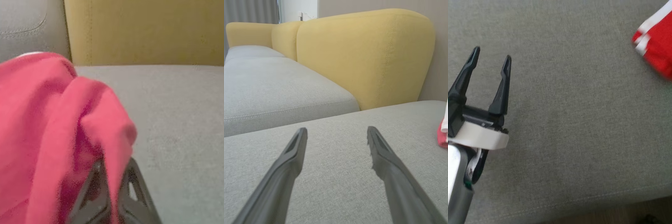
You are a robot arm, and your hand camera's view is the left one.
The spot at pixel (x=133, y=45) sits 18.0 inches from the camera.
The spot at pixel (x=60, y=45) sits 20.6 inches from the camera.
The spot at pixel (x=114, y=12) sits 16.8 inches from the camera.
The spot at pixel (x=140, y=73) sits 13.0 inches from the camera.
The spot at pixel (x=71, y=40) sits 20.4 inches from the camera.
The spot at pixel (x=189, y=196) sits 7.7 inches from the camera.
